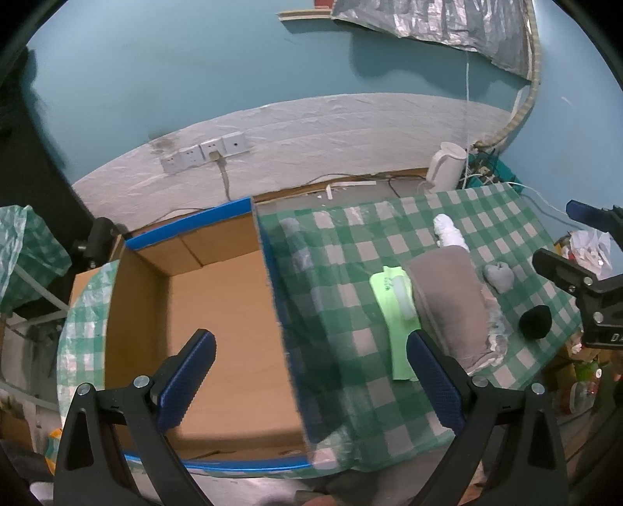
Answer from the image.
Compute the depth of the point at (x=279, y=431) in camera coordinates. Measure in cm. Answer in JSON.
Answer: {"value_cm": 23.7}
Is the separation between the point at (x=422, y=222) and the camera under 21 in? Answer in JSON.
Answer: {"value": true}
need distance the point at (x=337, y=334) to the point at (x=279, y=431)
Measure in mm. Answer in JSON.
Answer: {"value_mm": 146}
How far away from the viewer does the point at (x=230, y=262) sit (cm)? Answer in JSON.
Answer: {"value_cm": 38.2}
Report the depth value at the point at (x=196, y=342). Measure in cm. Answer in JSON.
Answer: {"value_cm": 8.7}
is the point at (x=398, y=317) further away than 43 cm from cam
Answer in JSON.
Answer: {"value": false}
